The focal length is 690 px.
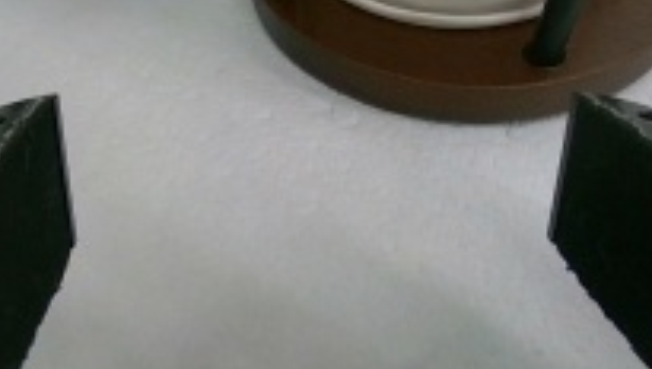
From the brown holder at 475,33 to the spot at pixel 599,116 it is 53 mm.
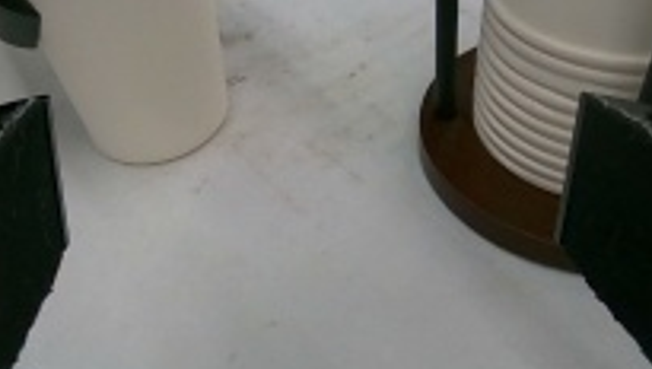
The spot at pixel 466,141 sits 223 mm from the camera.
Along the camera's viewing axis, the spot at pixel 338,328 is 191 mm out.
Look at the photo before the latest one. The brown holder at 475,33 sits 149 mm from the camera.
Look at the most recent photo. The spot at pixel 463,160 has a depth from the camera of 217 mm.
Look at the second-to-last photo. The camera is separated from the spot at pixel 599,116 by 102 mm.
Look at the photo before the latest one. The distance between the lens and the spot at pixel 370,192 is 141 mm.
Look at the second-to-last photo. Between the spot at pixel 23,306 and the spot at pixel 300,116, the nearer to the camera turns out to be the spot at pixel 23,306.
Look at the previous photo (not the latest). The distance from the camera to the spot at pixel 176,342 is 121 mm.
